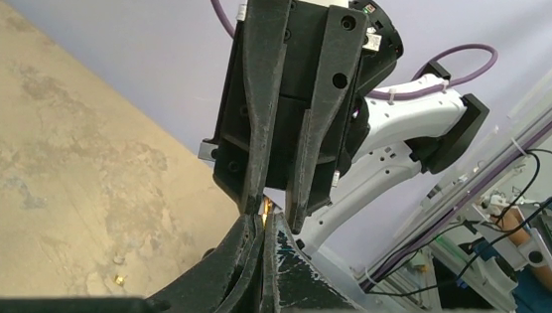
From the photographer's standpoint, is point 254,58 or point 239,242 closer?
point 239,242

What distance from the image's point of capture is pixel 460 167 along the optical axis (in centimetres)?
79.5

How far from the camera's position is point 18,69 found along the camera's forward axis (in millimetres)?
710

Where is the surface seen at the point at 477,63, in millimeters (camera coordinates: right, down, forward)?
(350, -162, 729)

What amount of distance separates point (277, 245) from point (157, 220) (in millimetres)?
590

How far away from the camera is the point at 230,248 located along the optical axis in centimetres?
10.6

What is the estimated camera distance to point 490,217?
0.806 meters

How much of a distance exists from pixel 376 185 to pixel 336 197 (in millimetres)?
55

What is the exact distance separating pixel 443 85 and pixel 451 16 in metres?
0.282

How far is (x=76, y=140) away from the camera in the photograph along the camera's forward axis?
0.675m

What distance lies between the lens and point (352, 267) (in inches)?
36.30

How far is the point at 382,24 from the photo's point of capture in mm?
325

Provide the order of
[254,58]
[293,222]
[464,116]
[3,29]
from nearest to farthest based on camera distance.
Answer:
[293,222] → [254,58] → [464,116] → [3,29]

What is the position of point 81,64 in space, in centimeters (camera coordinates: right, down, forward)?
(-38.2, -18.2, 84.4)

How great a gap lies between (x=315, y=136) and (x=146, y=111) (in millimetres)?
758

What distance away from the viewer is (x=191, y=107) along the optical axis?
860mm

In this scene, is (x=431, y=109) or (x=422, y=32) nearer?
(x=431, y=109)

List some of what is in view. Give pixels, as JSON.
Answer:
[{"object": "gold glint", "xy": [268, 204]}]
